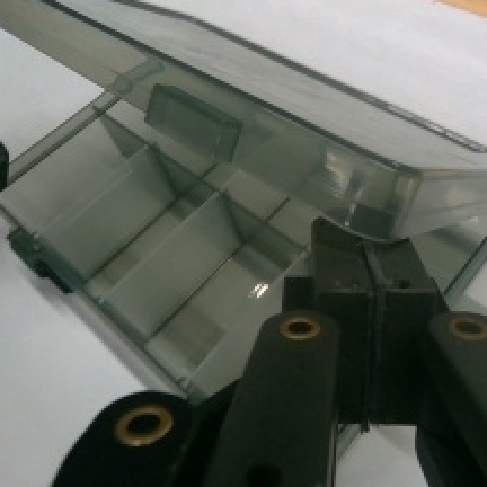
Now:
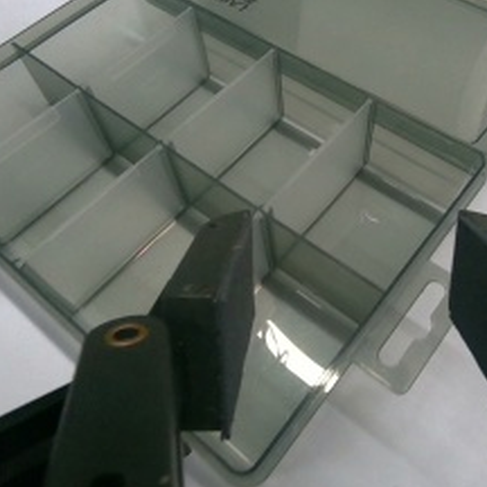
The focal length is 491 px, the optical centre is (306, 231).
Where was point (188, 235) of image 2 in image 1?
[244, 270]
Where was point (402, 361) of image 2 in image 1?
hidden
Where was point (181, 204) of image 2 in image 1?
[237, 242]
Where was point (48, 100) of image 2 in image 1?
[123, 154]
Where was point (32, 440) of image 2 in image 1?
on the gripper
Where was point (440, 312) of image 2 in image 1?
hidden
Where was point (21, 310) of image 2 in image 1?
[100, 338]
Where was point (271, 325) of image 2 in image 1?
hidden
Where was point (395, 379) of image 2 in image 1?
hidden
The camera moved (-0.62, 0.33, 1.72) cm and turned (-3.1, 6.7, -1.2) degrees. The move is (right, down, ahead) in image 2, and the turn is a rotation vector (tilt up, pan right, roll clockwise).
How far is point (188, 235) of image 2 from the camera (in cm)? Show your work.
Match in image 1: (244, 270)
Lens distortion: small
Without the rotation = (244, 270) rotated by (3.1, -6.7, 1.2) degrees = (184, 242)
Shift in y = 242 − 235 = 7 px, too small to triangulate
Depth ≈ 20.3 cm
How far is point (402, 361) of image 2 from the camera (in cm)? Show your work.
Match in image 1: hidden, so can't triangulate
Depth ≈ 14.1 cm
